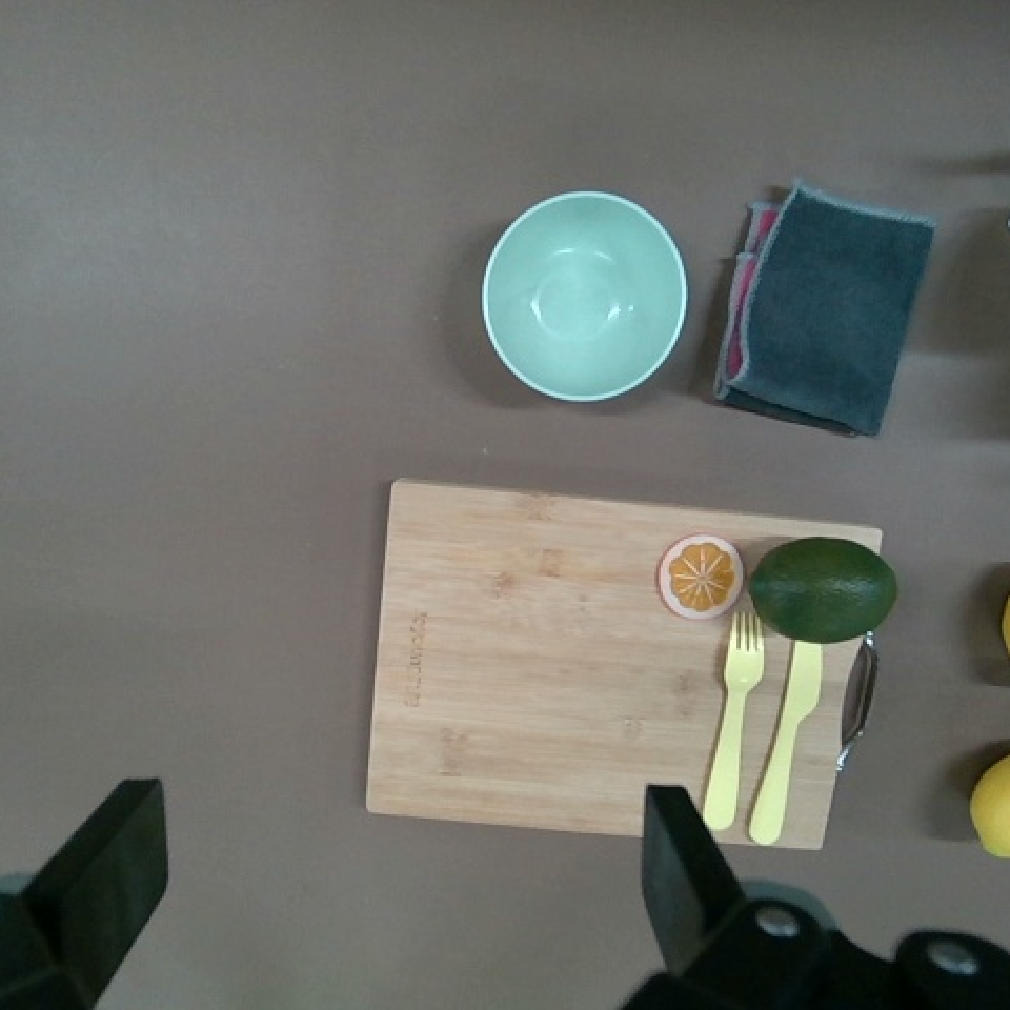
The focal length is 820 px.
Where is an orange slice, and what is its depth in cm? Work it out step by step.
Location: (701, 573)
Opposite edges: (659, 576), (743, 576)
Apparent span = 743 − 659 = 84 px
Real span ≈ 5.6 cm
Distance from the camera = focal length × real span / apparent span = 820 × 5.6 / 84 = 54.7 cm
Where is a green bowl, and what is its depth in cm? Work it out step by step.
Location: (583, 278)
Opposite edges: (510, 369), (658, 222)
Apparent span = √((658 − 510)² + (369 − 222)²) = 209 px
Real span ≈ 12.1 cm
Distance from the camera = focal length × real span / apparent span = 820 × 12.1 / 209 = 47.5 cm
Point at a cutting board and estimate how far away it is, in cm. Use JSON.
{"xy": [541, 684], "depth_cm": 55.8}
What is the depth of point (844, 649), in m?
0.554
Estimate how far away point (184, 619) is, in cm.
56.6
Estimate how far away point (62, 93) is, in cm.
50.9
